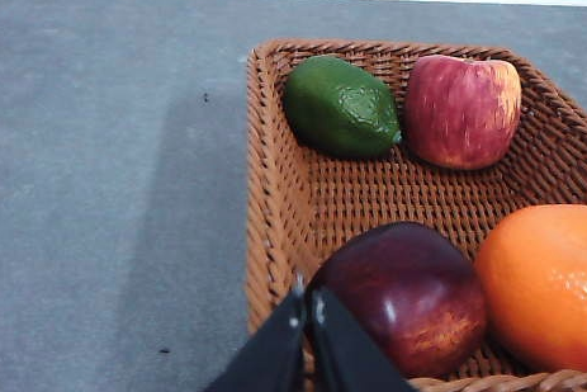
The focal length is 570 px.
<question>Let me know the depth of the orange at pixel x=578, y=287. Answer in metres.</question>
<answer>I'd say 0.210 metres.</answer>
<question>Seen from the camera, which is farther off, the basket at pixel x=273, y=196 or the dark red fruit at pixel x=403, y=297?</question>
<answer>Looks like the basket.</answer>
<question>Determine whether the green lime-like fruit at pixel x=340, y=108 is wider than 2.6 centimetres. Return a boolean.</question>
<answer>true</answer>
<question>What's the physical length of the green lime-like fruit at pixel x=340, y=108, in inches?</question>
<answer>Around 3.3 inches long.</answer>
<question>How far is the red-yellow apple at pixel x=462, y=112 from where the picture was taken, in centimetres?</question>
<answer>Maybe 33.5 centimetres.</answer>
